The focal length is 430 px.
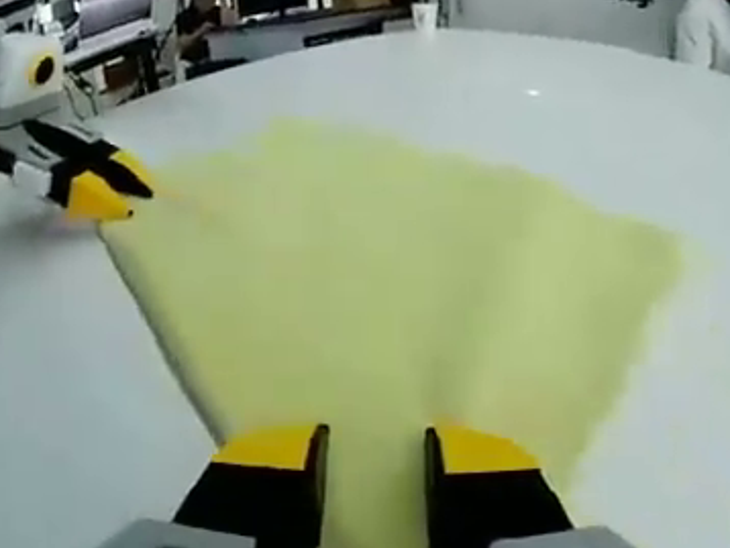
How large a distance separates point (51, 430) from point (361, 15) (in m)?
2.61

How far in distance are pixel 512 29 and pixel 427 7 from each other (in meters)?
1.88

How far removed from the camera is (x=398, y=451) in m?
0.13

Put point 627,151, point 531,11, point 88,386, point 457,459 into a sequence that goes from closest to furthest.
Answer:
point 457,459 < point 88,386 < point 627,151 < point 531,11

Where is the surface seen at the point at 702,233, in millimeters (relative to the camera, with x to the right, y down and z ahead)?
(209, -19, 206)

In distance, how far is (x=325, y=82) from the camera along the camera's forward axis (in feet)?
1.92

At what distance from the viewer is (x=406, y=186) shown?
0.28 meters

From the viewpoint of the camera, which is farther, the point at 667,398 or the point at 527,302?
the point at 527,302

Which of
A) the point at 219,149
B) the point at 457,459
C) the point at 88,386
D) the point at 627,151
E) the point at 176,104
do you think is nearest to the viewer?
the point at 457,459

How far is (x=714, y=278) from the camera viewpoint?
0.569 feet

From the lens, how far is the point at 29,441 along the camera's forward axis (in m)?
0.13

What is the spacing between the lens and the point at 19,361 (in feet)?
0.55

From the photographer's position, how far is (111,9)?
0.74 meters

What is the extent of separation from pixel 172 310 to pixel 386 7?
279.4cm

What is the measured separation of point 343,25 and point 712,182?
95.53 inches

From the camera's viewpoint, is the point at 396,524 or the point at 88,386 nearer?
the point at 396,524

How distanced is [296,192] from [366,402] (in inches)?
7.17

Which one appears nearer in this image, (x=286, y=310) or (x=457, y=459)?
(x=457, y=459)

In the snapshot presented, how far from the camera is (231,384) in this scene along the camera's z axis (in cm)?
15.9

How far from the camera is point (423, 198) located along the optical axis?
0.26m

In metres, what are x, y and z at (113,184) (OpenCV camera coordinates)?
(-0.204, -0.068, 0.300)

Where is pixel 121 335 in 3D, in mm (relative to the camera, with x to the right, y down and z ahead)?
(-118, 32, 184)

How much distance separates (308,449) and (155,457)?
0.07 m
